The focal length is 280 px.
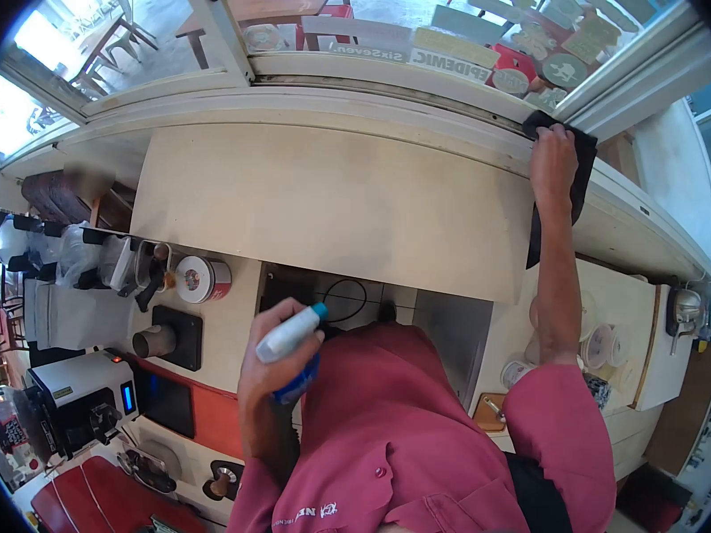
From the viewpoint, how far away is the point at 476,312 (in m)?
0.66

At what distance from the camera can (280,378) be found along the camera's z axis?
0.28 meters

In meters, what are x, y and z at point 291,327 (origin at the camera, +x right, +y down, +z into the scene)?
(-0.071, 0.067, 0.292)

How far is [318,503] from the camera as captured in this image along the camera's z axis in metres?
0.18

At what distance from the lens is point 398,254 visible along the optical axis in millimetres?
442

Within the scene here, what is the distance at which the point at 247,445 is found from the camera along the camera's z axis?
0.30 m

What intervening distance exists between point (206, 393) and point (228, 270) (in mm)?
312

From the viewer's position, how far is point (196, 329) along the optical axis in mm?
529

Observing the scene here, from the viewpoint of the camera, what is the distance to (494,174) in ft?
1.42

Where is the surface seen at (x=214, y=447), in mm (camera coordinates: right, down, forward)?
(-385, 483, 549)

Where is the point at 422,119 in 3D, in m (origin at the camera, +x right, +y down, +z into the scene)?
(0.113, -0.254, 0.416)

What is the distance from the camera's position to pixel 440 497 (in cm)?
13.9

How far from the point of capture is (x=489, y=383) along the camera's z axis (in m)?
0.59
